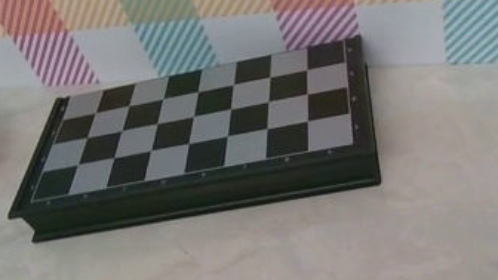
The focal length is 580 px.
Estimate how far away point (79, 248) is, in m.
0.567
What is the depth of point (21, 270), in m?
0.565
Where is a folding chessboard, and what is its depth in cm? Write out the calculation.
Pixel: (271, 128)
Edges: (28, 167), (370, 110)
Span in pixels = √((370 − 28)² + (167 − 110)²) = 347 px
Real span ≈ 35.6 cm
Distance from the camera = focal length × real span ÷ span in pixels = 580 × 35.6 ÷ 347 = 59.5 cm
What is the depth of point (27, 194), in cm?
57.1
